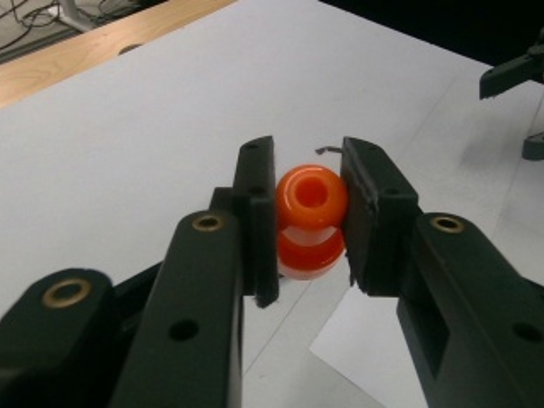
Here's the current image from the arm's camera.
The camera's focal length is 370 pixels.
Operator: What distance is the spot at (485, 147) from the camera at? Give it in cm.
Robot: 34.5 cm
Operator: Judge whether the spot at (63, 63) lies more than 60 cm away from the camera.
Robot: Nope
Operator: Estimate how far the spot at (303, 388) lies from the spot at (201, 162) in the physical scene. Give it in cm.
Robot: 18.2 cm
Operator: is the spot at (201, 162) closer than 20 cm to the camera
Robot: Nope
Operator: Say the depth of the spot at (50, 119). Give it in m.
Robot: 0.314 m
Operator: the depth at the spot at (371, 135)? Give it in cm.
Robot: 34.1 cm
